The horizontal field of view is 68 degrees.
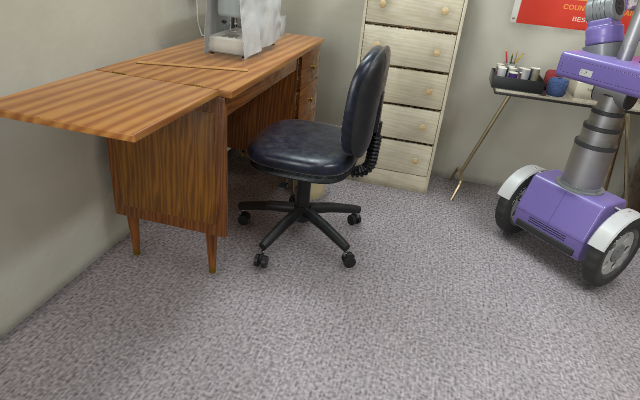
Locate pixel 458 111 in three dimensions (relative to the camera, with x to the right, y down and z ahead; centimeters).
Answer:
(80.6, -51.5, 274.3)

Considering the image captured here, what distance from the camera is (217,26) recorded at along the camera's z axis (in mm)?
2026

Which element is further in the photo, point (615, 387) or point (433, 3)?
point (433, 3)

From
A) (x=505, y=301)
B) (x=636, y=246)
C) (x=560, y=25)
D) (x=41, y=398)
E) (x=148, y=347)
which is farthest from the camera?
(x=560, y=25)

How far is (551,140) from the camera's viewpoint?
2685mm

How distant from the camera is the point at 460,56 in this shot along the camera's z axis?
8.565 ft

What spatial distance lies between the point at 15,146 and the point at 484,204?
2.23m

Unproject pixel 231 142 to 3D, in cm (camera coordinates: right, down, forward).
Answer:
(-47.4, -30.8, 252.2)

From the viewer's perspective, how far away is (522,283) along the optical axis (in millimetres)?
2017

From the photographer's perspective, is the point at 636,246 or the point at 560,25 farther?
the point at 560,25

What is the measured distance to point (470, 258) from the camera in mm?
2152

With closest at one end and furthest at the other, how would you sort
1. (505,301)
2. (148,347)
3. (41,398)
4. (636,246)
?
1. (41,398)
2. (148,347)
3. (505,301)
4. (636,246)

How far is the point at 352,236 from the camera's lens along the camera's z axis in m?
2.23

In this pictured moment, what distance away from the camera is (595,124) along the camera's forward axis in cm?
190.3

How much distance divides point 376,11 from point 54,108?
163.4 centimetres

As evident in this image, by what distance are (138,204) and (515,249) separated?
1.71 meters

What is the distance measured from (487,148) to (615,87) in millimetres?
1076

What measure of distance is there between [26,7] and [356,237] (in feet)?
5.00

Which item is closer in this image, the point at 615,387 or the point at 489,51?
the point at 615,387

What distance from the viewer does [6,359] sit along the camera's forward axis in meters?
1.44

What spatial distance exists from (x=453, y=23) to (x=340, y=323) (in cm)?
152.8

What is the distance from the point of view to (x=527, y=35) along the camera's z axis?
248.4cm

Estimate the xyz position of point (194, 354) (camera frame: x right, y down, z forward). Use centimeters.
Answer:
(-40.4, 49.7, 151.6)
